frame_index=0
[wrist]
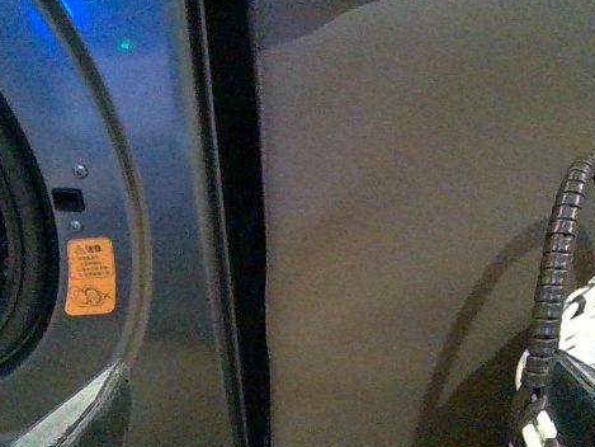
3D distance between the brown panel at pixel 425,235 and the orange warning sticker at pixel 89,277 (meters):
0.226
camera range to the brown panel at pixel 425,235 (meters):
0.326
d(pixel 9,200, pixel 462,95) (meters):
0.279
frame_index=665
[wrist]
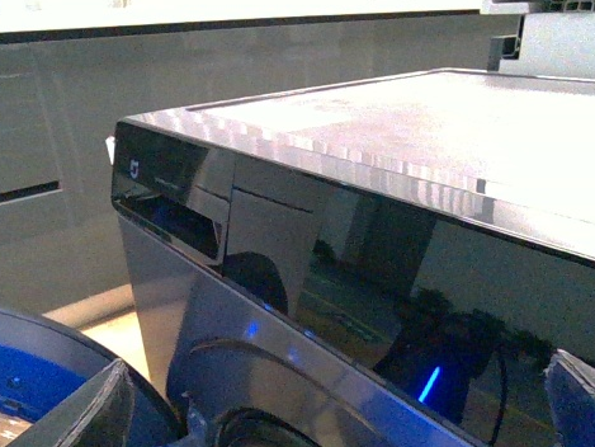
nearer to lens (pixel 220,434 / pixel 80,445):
pixel 80,445
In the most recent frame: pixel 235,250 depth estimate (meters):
0.347
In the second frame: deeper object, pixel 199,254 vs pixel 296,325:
pixel 199,254
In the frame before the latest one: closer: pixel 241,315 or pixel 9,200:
pixel 9,200
